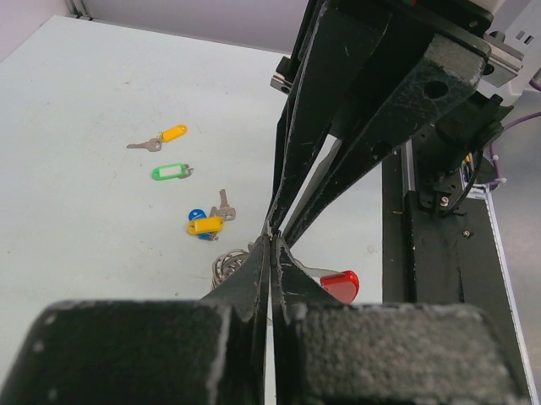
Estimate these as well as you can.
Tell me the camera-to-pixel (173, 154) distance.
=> 510 millimeters
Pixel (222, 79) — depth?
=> 618 millimeters
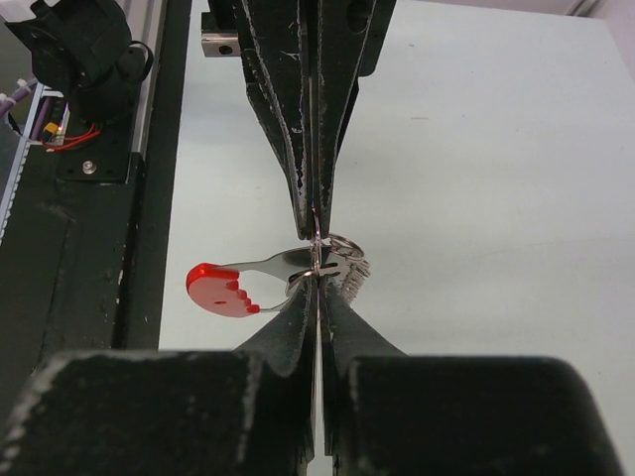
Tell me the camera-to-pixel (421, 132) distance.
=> 522 millimeters
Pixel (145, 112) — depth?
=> 466 millimeters
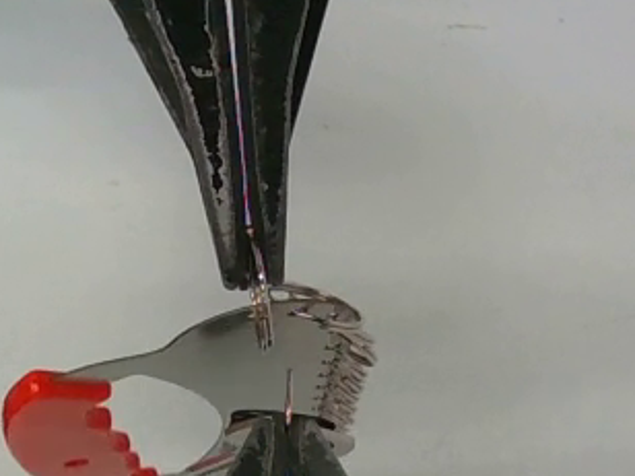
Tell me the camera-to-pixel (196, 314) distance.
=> 407 millimeters
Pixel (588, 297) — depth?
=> 455 millimeters
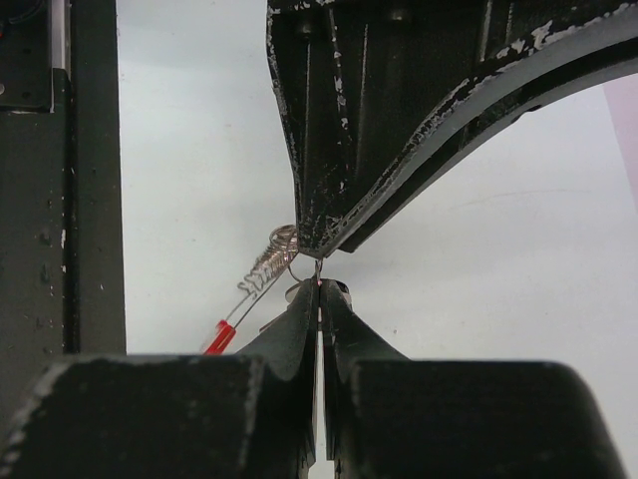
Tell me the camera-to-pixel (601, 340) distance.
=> 501 millimeters
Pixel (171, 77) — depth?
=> 371 millimeters
